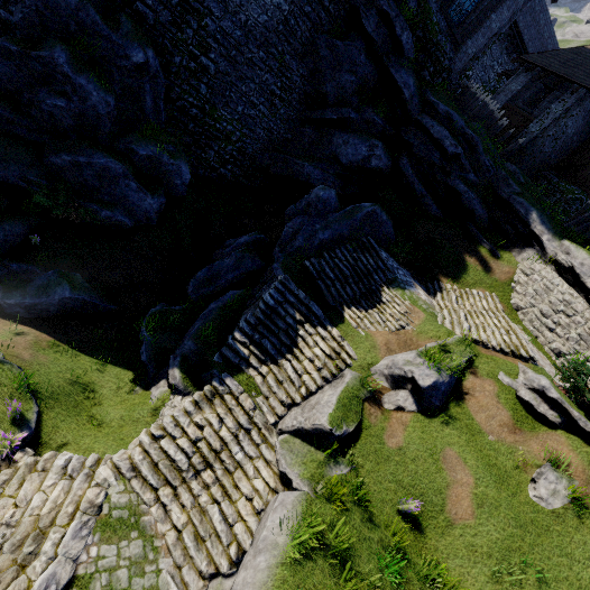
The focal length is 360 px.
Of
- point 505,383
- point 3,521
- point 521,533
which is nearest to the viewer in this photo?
point 3,521

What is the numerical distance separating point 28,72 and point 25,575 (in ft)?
48.8

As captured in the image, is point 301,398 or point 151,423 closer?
point 151,423

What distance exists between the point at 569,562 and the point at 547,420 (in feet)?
12.3

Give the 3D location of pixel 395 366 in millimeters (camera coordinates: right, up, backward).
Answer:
(3301, -2343, -11842)

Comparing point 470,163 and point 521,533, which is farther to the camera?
point 470,163

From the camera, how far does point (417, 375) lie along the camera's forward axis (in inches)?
445

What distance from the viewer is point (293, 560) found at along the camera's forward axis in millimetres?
7224

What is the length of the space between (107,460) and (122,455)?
13.7 inches

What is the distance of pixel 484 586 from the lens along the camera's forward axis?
8.83 metres

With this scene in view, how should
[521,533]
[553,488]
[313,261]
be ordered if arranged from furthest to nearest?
[313,261] → [553,488] → [521,533]

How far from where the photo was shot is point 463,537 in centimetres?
952

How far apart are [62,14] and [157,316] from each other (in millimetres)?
11062

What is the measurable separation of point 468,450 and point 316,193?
11.6 metres

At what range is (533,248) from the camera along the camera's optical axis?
1889 centimetres

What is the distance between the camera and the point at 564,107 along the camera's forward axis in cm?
2207

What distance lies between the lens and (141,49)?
45.0ft

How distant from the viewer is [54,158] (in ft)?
43.9

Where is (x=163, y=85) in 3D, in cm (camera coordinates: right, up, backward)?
(-571, 907, -1549)

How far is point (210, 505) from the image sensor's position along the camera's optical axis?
8816 mm

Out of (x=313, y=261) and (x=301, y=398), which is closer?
(x=301, y=398)

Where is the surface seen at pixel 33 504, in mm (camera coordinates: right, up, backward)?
(-5543, -4425, -7572)

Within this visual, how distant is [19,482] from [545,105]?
3147 centimetres
